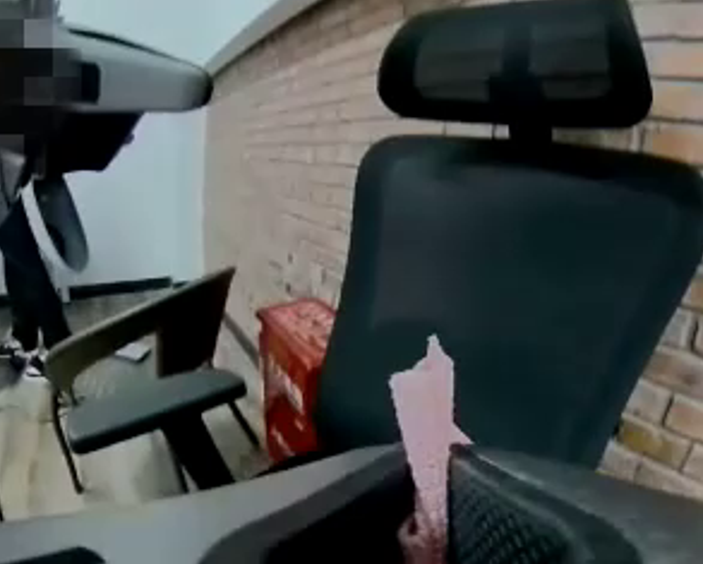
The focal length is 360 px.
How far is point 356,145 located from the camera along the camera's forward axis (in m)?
1.033

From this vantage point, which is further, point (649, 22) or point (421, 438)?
point (649, 22)

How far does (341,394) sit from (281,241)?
1.005m

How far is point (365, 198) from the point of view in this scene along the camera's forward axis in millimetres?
679

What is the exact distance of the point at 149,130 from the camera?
264.1cm

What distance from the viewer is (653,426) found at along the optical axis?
0.416 m

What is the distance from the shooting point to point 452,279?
1.804 ft

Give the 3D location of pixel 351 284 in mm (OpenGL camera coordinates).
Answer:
(0, -5, -694)

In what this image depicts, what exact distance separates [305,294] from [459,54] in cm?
106.0

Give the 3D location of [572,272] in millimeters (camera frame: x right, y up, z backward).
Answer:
(291, 10, -423)

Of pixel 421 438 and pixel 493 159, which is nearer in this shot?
pixel 421 438

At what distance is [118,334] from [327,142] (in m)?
0.828

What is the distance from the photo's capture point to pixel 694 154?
344 millimetres

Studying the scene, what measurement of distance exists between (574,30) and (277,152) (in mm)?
1381

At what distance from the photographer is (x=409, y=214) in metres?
0.610

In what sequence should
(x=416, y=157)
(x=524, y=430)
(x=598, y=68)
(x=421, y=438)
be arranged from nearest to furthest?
(x=421, y=438), (x=598, y=68), (x=524, y=430), (x=416, y=157)

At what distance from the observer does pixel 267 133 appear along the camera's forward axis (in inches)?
64.29

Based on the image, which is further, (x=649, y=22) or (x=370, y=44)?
(x=370, y=44)

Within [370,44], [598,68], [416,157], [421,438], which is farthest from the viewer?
[370,44]

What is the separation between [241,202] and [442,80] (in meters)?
1.714

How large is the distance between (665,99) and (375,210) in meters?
0.517

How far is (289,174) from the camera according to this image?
1443mm

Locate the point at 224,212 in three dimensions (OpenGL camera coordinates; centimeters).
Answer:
(-83.2, 44.1, -233.9)
